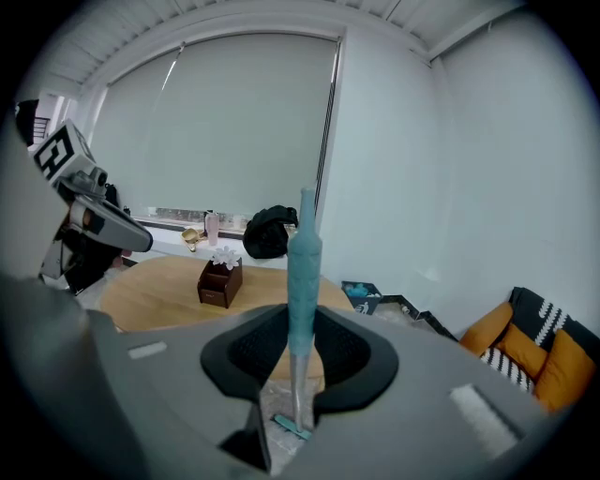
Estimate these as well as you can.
Input: delta depth the spot at (307, 129) vs the spot at (370, 124)?
Output: 0.197 metres.
Input: Any idea how far the teal grip seen at (303, 263) is from the spot at (406, 171)?
Output: 1.191 metres.
Input: Tell me the distance from the viewpoint to the spot at (406, 171).
Output: 0.851 metres.
Input: Need depth of the teal grip seen at (303, 263) from the camera.
Output: 0.095 metres.
Input: how far away is the spot at (347, 251) from the camera in this shot
Output: 0.984 metres.
